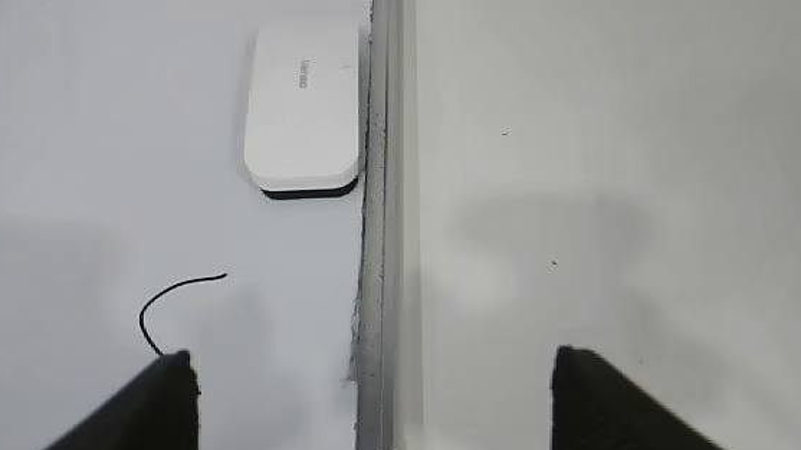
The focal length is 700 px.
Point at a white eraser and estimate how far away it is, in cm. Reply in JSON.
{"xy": [302, 120], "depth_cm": 38.3}
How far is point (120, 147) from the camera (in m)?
0.415
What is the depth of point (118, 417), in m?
0.094
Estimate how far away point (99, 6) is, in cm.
49.5
